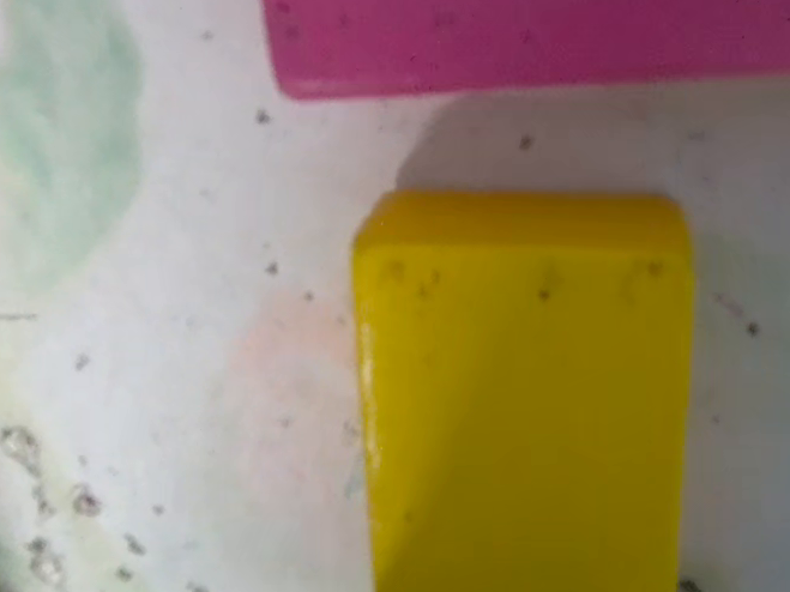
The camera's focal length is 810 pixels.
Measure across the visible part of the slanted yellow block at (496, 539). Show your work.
Real size ≈ 2.8 cm
Endpoints: (372, 539), (677, 539)
Size in pixels = 677 − 372 = 305 px
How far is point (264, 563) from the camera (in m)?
0.10
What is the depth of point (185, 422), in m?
0.10
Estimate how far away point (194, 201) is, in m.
0.09
